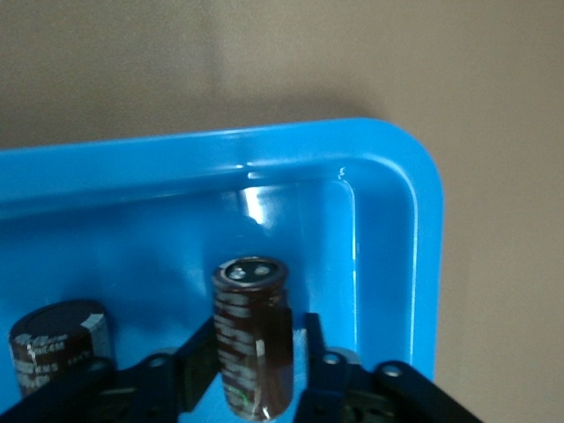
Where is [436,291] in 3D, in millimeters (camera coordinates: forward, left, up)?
(140, -63, -31)

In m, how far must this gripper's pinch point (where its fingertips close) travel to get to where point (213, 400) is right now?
0.04

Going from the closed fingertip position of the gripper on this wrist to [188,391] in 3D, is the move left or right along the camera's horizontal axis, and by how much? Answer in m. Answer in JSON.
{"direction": "left", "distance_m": 0.024}

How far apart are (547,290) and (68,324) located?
9.74 inches

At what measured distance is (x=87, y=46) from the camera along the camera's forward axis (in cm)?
11.7

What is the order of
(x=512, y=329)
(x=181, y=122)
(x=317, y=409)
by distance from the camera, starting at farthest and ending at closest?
(x=512, y=329)
(x=181, y=122)
(x=317, y=409)

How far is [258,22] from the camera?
127 millimetres

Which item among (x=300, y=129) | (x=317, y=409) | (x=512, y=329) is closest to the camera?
(x=317, y=409)

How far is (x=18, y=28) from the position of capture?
0.11 m

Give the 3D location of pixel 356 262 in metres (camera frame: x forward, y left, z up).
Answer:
(0.162, -0.034, -0.022)

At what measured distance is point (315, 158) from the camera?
11.4cm

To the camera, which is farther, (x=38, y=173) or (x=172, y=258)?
(x=172, y=258)

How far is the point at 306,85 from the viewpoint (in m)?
0.14

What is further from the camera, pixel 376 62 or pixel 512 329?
pixel 512 329

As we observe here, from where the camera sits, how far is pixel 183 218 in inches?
5.42

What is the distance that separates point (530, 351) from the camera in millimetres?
212

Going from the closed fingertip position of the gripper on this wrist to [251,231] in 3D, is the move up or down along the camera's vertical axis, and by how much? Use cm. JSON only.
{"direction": "up", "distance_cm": 5.5}

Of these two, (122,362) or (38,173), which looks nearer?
(38,173)

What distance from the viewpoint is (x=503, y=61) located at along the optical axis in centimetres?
15.5

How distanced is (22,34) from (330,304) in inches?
6.25

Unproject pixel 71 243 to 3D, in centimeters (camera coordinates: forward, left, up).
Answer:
(13.0, 8.2, -1.1)

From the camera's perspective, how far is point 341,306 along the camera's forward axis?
0.17m

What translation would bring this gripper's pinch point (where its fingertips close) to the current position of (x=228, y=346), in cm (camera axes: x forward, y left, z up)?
(-3.4, 1.1, 1.2)

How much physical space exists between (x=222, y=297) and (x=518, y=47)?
0.561 feet

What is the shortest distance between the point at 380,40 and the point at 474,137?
6.6 cm

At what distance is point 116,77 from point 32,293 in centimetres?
8.8

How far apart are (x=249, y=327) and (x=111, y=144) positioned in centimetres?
7.7
